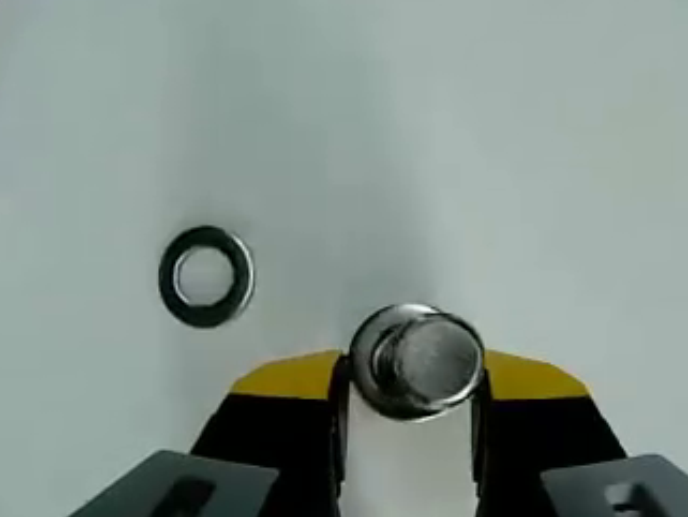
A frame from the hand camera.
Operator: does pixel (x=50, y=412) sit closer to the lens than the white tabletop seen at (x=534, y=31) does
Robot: Yes
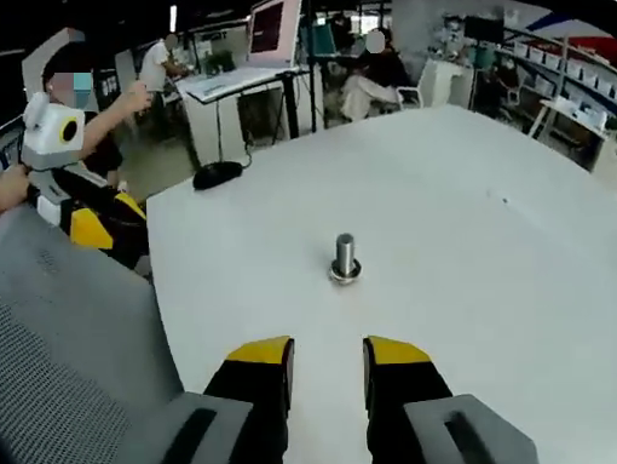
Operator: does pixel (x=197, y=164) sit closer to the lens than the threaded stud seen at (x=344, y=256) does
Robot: No
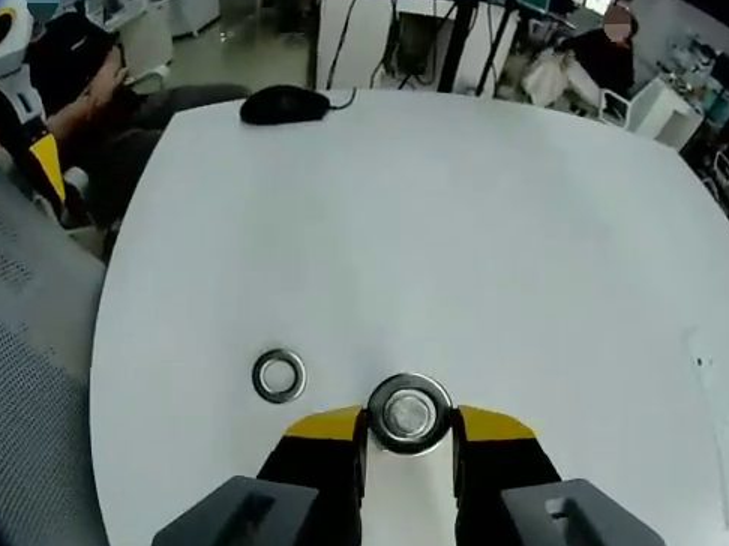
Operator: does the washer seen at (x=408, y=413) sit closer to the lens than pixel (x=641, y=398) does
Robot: Yes
